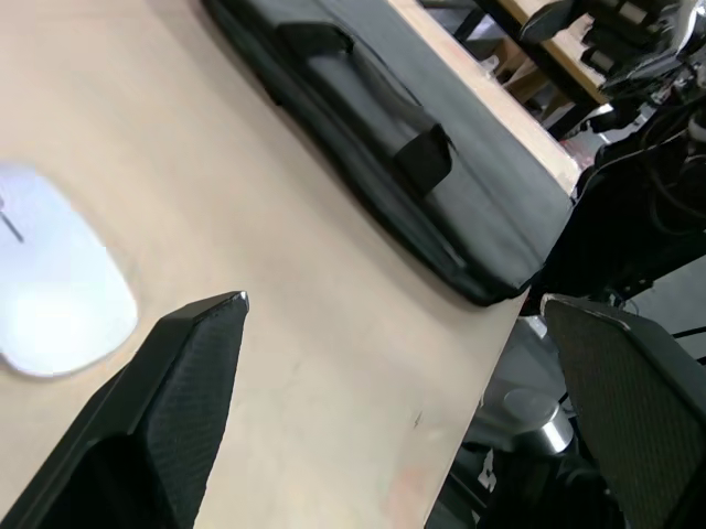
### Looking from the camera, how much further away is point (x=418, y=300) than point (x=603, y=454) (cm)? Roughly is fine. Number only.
22

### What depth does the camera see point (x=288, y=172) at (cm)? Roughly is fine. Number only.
30

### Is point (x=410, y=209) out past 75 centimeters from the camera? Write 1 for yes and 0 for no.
0

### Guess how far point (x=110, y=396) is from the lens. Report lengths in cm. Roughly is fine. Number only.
6

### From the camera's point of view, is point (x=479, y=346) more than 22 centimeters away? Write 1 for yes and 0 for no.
1

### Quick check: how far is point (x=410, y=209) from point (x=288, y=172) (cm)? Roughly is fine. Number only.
9

